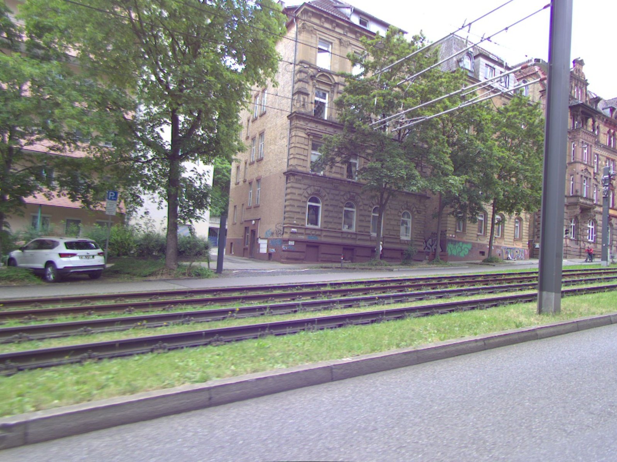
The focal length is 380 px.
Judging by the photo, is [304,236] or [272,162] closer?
[304,236]

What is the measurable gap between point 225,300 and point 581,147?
49.4 metres

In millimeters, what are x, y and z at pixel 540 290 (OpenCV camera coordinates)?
(4715, 1163, 7656)

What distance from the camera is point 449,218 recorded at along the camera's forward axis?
1302 inches

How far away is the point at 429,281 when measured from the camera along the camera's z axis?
12199 millimetres

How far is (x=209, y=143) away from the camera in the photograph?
17092 mm

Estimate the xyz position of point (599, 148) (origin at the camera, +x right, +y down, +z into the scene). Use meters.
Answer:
(36.63, -10.03, 47.51)

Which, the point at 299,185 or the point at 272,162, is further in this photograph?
the point at 272,162

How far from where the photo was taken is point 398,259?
81.9 feet

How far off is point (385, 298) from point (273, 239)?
18.2m

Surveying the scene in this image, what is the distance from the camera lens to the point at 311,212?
32334mm

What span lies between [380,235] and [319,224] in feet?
17.9

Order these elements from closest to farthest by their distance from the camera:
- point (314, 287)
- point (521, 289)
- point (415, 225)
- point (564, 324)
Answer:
point (564, 324), point (314, 287), point (521, 289), point (415, 225)

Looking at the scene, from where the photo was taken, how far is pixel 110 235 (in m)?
20.6

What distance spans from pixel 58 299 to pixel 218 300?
10.9 ft

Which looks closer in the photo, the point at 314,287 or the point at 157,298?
the point at 157,298

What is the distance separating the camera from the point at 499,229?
36.9m

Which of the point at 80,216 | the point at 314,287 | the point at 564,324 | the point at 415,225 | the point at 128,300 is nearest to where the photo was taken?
the point at 564,324

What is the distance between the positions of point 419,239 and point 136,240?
21184mm

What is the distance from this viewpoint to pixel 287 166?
2497 cm

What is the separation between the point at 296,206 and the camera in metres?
25.5

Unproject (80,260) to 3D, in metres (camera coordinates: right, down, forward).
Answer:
(-8.42, 1.06, 14.05)

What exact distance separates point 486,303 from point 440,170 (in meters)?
20.1
